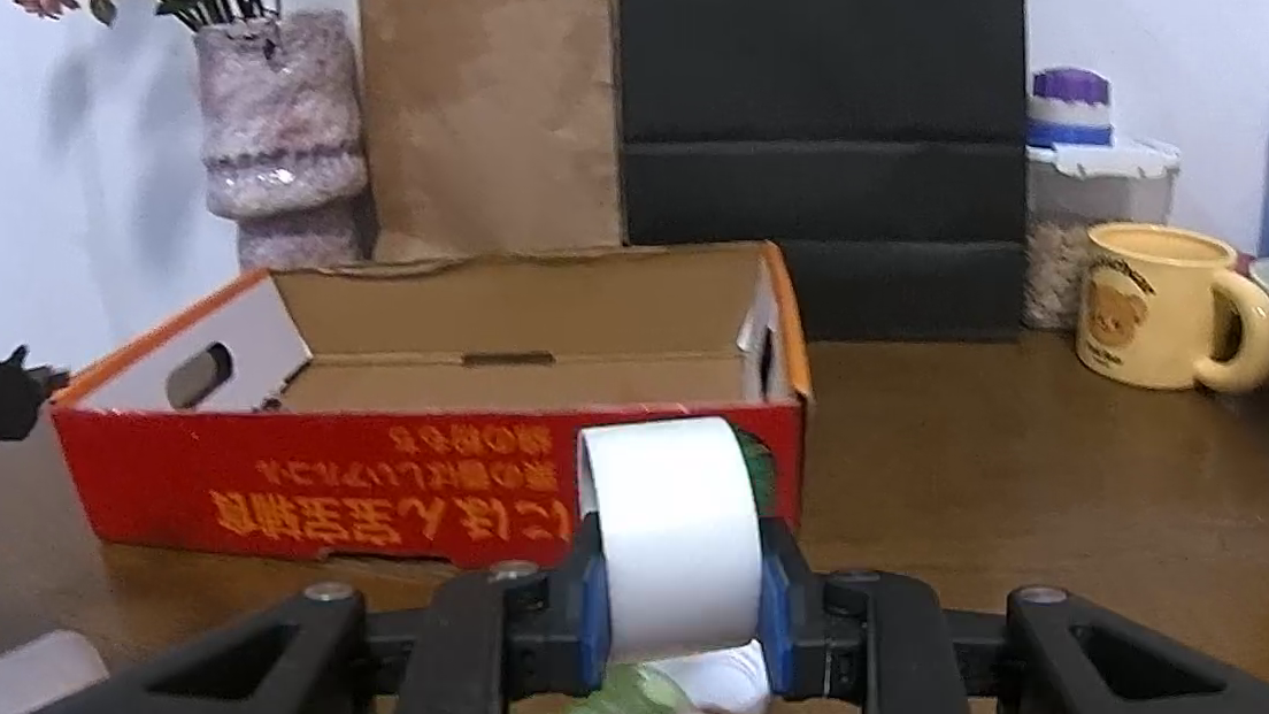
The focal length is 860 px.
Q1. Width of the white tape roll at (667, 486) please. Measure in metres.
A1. About 0.023m.

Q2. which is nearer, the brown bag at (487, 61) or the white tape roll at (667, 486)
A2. I'd say the white tape roll.

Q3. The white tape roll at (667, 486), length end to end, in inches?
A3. Probably 1.5in.

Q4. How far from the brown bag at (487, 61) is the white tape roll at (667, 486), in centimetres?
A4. Around 52.2cm, point to point.

